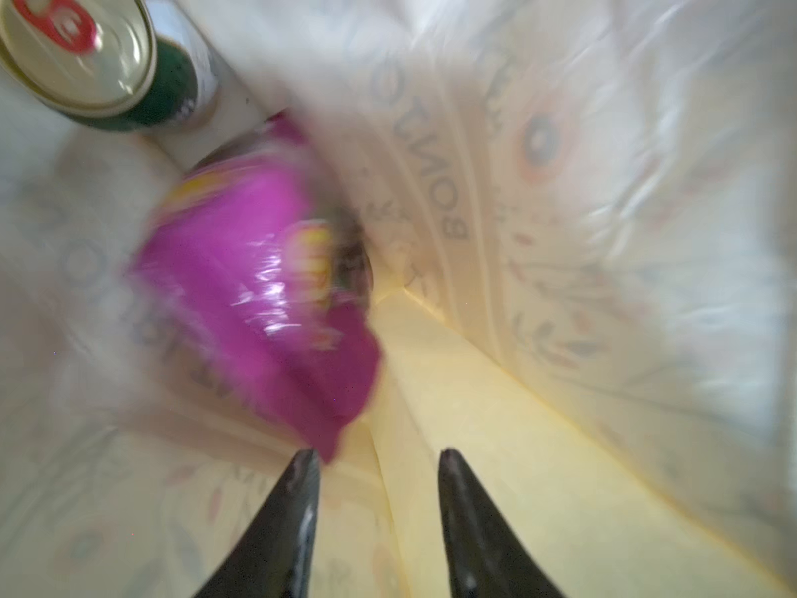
The lateral and vertical move bringing the gripper in line with the green can is 10 centimeters left and 10 centimeters up.
The forward distance from the fingertips along the approach axis to the green can is 9 centimeters.
